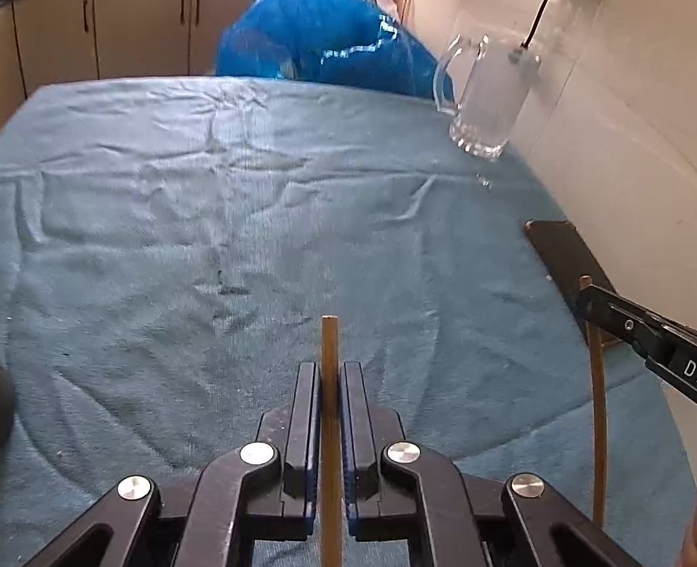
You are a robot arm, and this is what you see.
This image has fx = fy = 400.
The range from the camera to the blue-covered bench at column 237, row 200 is 33 cm.
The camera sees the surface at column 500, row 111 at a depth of 45 cm.
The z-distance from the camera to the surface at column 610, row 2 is 39 cm.
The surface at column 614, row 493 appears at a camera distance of 22 cm.
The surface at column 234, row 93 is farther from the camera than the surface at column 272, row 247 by 15 cm.
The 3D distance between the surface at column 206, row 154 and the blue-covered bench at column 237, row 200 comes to 8 cm.
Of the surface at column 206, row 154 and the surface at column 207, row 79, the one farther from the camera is the surface at column 207, row 79.
